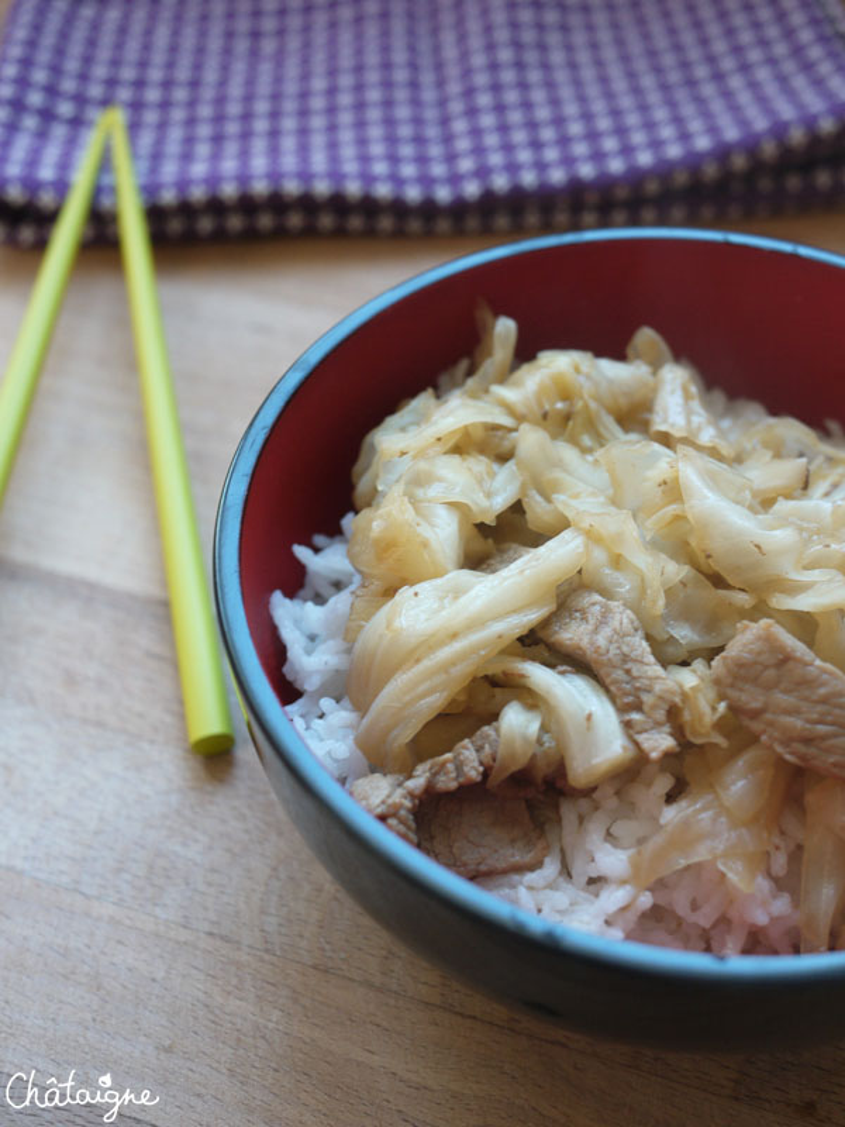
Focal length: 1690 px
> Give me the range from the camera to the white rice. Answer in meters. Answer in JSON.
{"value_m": 0.301}
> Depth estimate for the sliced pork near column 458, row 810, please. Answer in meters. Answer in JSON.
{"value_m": 0.300}
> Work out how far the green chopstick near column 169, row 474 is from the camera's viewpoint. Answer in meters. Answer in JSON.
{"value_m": 0.395}
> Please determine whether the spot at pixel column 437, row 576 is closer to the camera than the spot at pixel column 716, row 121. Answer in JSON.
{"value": true}
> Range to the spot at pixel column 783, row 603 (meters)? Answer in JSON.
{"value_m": 0.301}
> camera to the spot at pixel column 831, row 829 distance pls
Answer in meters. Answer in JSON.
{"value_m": 0.289}
